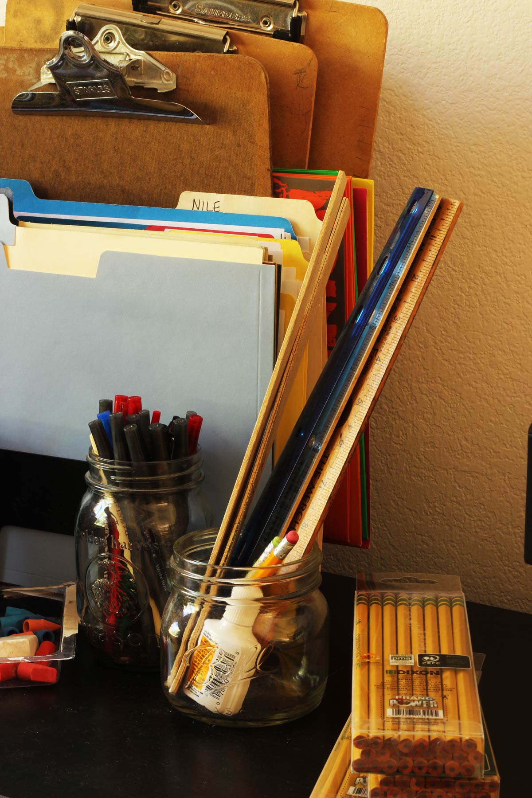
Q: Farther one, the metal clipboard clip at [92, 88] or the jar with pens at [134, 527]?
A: The metal clipboard clip
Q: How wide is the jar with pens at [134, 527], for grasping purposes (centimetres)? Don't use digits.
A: Eight centimetres
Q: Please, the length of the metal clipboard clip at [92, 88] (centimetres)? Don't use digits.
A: Thirteen centimetres
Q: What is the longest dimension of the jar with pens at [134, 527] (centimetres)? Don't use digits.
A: Fifteen centimetres
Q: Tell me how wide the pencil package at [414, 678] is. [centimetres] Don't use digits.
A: Six centimetres
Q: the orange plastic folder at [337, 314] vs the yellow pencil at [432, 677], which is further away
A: The orange plastic folder
